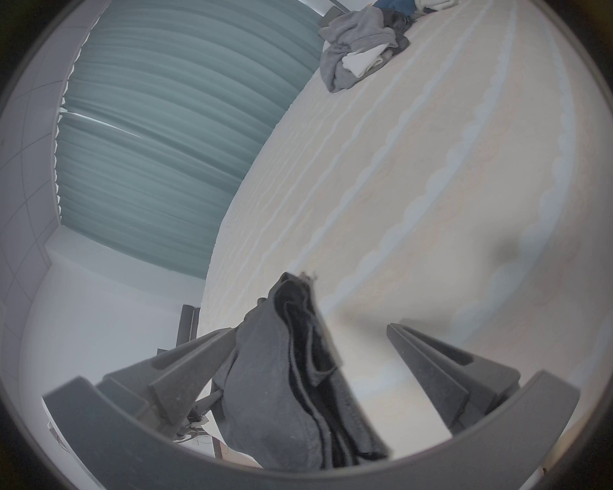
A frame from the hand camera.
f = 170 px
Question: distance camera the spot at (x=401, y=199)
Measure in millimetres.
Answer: Estimated at 122mm.

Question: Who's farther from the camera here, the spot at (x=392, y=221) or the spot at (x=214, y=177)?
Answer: The spot at (x=214, y=177) is further away.

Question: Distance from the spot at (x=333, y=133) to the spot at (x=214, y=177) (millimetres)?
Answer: Around 1565mm.

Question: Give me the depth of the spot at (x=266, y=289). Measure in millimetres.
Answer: Maybe 257mm.

